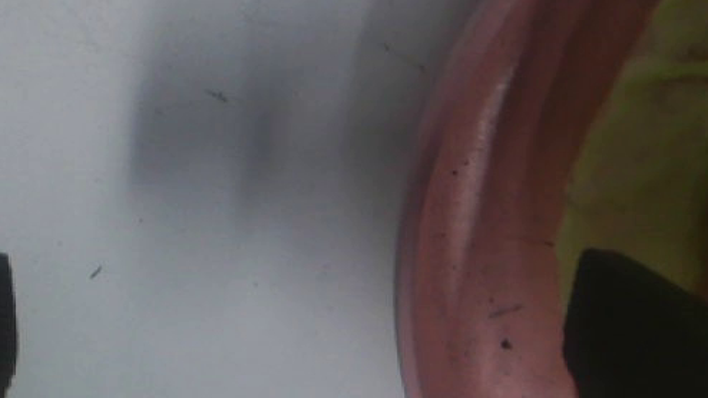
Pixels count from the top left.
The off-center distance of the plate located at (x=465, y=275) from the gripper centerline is 4.0 centimetres right.
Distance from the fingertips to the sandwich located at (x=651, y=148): 7.6 centimetres.
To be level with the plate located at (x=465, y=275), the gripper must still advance 3.7 centimetres.
